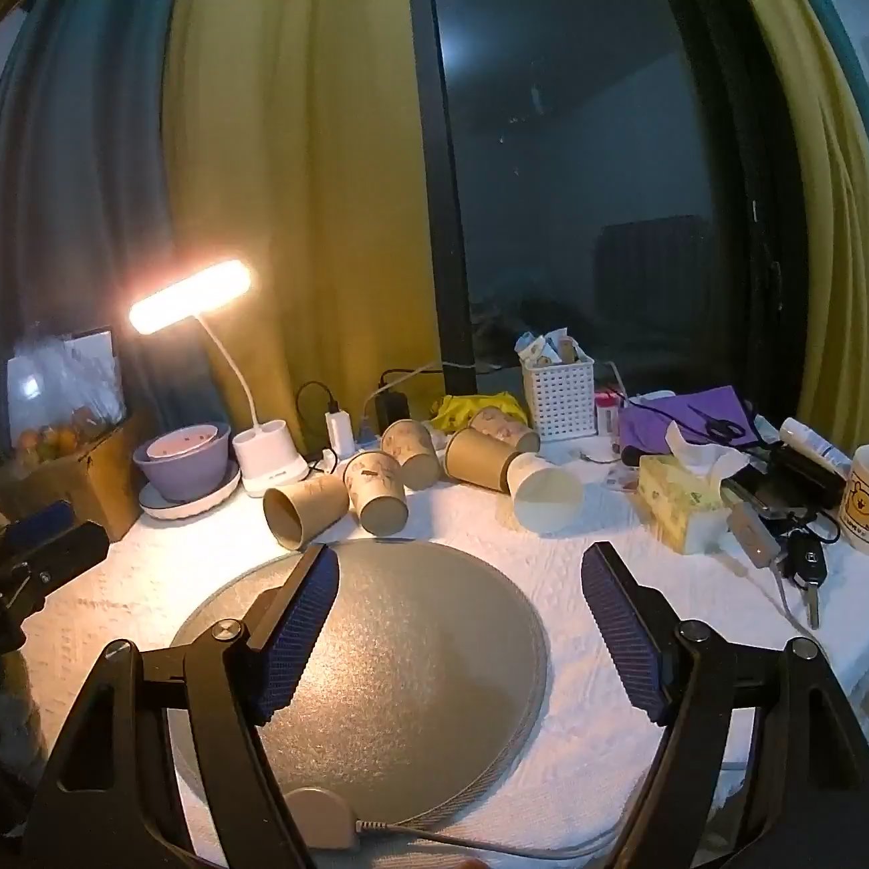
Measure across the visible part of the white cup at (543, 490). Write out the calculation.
Actual size ≈ 6.9 cm
Edges: (524, 527), (556, 466)
Apparent size = √((556 - 524)² + (527 - 466)²) = 69 px
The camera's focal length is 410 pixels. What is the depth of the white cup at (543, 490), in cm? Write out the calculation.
Distance = focal length × actual size / apparent size = 410 × 6.9 / 69 = 41.0 cm
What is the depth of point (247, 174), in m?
0.426
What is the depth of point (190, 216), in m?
0.422
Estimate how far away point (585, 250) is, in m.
0.775
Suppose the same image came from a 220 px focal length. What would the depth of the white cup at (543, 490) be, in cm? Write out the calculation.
Distance = focal length × actual size / apparent size = 220 × 6.9 / 69 = 22.0 cm
